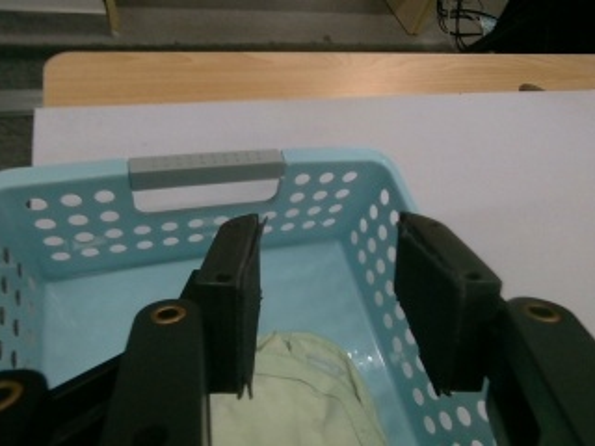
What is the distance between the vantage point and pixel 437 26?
67.16 inches

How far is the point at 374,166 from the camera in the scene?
0.780ft

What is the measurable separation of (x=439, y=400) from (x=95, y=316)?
19.5 centimetres

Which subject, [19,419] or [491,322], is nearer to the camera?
[19,419]

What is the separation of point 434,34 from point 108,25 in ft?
4.113

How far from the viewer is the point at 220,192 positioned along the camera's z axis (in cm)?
29.8

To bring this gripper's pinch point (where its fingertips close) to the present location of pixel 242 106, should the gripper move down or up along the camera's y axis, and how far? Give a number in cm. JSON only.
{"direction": "up", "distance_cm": 10.9}

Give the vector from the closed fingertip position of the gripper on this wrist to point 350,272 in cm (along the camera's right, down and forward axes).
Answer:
(3.0, 2.7, 17.0)

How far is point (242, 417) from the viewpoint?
202mm

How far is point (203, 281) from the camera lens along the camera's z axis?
0.073 meters

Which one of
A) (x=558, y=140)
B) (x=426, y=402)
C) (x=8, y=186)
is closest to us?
(x=8, y=186)

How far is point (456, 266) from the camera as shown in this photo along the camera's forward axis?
0.257 ft

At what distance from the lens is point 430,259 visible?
0.278 feet

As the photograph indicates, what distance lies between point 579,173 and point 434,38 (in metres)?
1.473

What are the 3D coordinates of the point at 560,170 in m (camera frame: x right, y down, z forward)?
(0.264, -0.053, 0.408)

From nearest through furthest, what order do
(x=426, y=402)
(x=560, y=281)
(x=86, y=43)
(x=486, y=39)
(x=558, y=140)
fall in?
(x=426, y=402)
(x=560, y=281)
(x=558, y=140)
(x=86, y=43)
(x=486, y=39)

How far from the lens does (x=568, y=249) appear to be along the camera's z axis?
35.0 cm

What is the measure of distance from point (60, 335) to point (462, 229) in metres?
0.296

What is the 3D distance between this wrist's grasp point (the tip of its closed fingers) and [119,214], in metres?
0.141

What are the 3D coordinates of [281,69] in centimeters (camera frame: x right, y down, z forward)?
(-1.7, -16.1, 42.3)

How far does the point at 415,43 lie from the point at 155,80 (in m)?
1.501

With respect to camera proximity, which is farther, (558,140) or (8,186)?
(558,140)

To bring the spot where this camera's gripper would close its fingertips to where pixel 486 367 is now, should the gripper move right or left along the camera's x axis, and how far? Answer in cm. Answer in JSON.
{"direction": "right", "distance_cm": 2.8}

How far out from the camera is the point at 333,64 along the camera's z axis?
449 millimetres

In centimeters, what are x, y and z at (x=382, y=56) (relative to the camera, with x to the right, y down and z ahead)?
(10.0, -19.7, 47.9)

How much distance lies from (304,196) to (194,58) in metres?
0.242

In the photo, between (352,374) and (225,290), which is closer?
(225,290)
